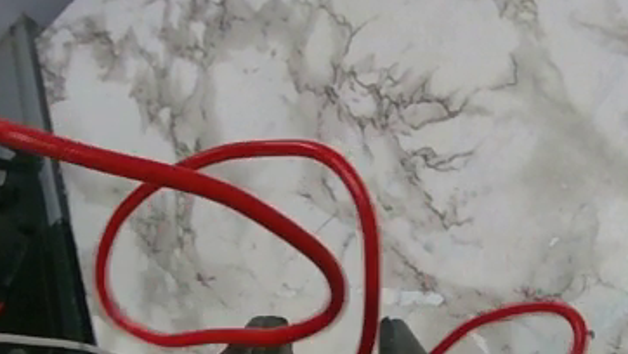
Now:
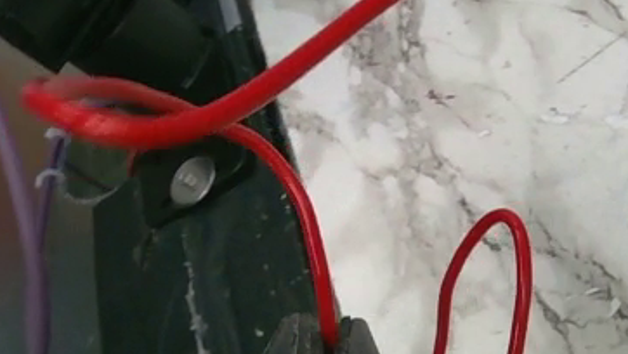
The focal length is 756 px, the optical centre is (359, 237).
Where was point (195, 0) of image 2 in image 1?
[20, 200]
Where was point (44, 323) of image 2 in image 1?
out of view
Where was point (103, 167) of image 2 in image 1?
out of view
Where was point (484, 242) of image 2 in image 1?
out of view
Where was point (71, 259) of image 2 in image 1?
out of view
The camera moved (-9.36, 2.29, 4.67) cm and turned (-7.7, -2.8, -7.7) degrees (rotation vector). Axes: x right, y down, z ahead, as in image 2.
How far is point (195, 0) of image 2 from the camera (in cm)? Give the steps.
In image 1: (20, 200)
Lens distortion: small
Without the rotation = (20, 200) rotated by (7.7, 2.8, 7.7) degrees = (72, 56)
Disparity in x = 72 - 195 = -123 px
Pixels from centre = 72 - 359 = -287 px
Depth = (focal length · move right - pixels from centre · move ahead) / disparity = (756 · (-9.36) - (-287) · 4.67) / (-123) = (-7076.16 - (-1340.29)) / (-123) = -5735.87 / (-123) = 46.6 cm
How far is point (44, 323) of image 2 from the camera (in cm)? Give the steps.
In image 1: out of view, so can't triangulate
Depth ≈ 41.4 cm
